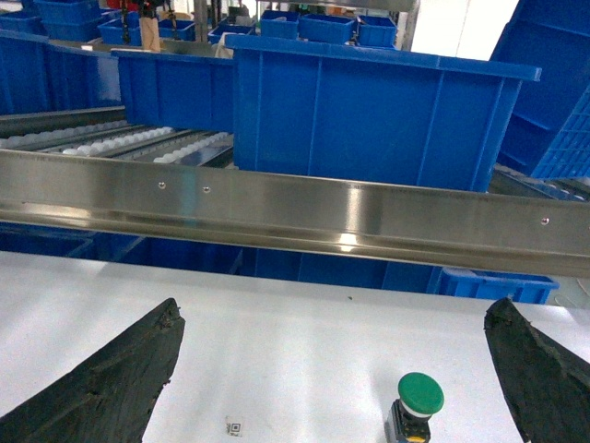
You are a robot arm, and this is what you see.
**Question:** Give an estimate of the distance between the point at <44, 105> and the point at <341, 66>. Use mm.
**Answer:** approx. 791 millimetres

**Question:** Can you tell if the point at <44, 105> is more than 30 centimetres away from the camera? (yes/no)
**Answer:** yes

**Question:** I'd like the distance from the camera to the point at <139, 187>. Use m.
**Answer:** approx. 0.46 metres

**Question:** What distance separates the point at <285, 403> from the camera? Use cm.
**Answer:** approx. 38 centimetres

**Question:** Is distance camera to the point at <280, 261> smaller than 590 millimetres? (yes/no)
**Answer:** no

